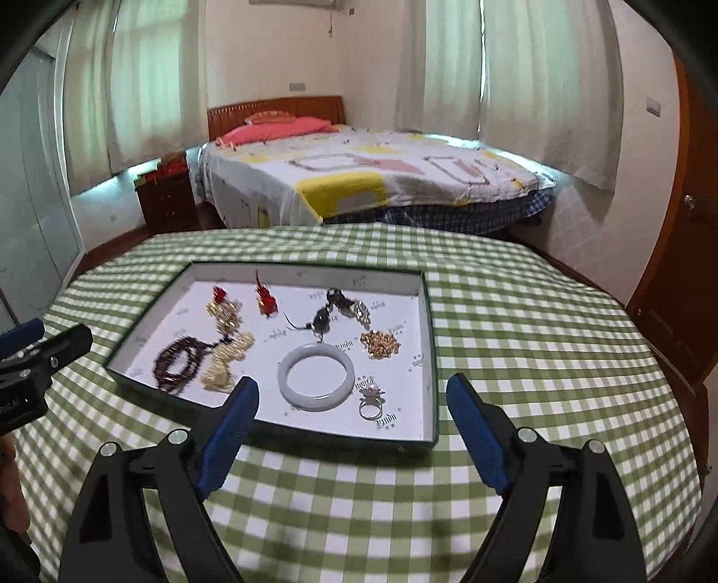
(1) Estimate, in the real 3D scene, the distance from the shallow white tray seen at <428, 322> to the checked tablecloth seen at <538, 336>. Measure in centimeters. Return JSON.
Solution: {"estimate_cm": 16.1}
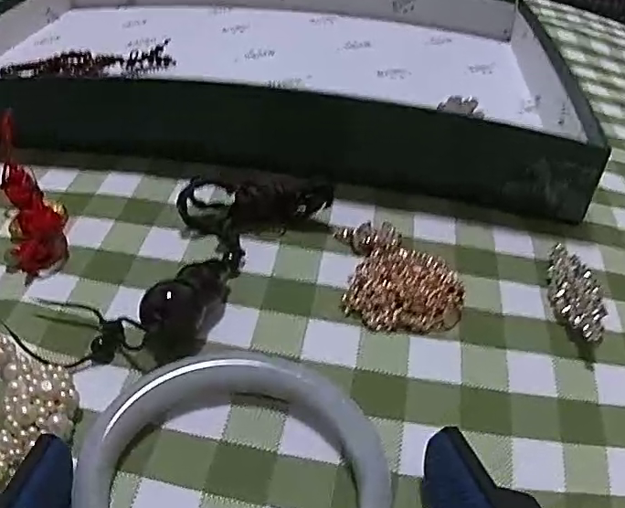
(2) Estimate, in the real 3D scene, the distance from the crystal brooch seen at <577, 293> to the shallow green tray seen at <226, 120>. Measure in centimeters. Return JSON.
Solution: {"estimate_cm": 13.4}
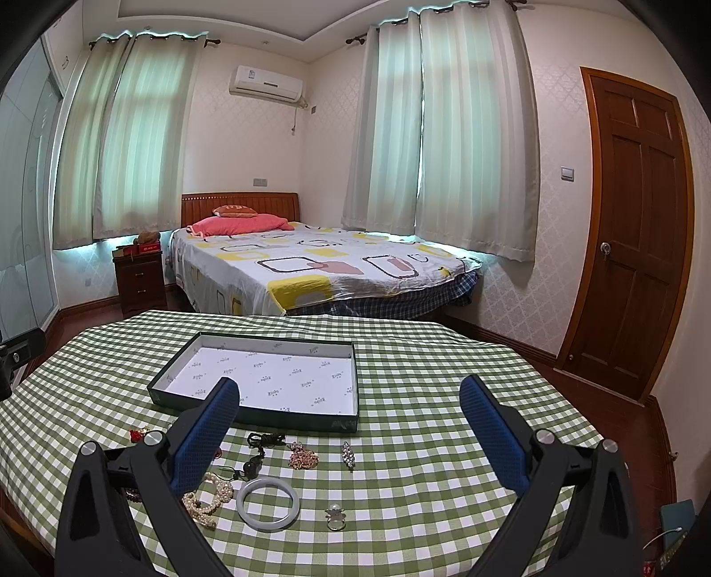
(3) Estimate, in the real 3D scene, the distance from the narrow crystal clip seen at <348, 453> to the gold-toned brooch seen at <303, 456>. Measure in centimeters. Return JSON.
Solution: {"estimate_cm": 5.6}
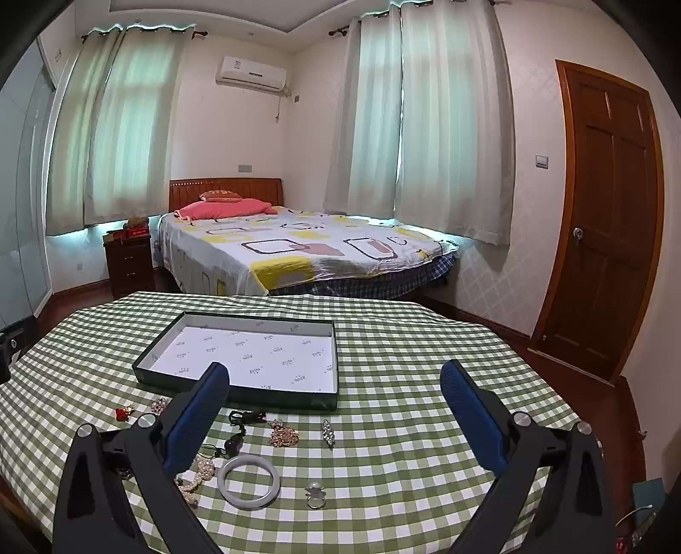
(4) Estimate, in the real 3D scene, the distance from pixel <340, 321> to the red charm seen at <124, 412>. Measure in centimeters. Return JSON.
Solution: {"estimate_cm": 47.1}
